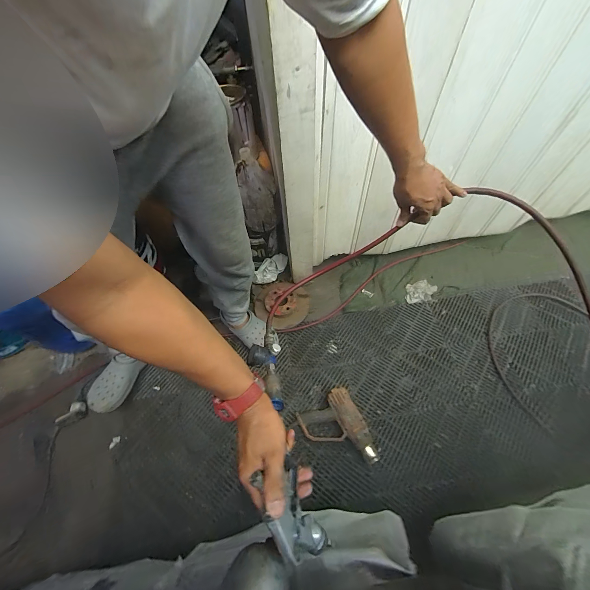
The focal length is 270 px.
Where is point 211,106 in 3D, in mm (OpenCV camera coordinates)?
(-155, -350, 493)

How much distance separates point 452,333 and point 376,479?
0.59m

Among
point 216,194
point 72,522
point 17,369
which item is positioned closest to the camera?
point 216,194

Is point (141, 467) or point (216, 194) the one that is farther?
point (141, 467)

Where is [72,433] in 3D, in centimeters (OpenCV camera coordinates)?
(-76.1, 47.3, 91.0)

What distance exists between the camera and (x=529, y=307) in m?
1.07

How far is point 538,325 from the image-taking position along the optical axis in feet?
3.36

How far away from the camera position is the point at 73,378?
101.5cm

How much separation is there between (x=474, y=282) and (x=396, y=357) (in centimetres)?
49.6

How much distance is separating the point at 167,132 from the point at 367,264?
3.086ft

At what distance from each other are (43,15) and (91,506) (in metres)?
1.14

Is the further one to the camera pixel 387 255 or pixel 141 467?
pixel 387 255

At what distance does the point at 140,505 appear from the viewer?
2.629ft

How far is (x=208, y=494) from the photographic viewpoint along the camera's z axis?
80.0cm

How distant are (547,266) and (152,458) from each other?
5.378ft

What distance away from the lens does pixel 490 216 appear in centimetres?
108.8

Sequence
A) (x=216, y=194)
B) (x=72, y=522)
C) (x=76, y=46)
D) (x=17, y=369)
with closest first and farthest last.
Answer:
(x=76, y=46) → (x=216, y=194) → (x=72, y=522) → (x=17, y=369)

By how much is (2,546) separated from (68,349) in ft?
1.90

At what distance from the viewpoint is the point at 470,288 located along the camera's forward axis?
44.04 inches

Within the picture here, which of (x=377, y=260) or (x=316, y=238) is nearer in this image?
(x=316, y=238)

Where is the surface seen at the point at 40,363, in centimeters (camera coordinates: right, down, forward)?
(-102.3, 27.7, 106.9)

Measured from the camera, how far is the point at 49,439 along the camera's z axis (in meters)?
0.90

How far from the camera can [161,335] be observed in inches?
11.73
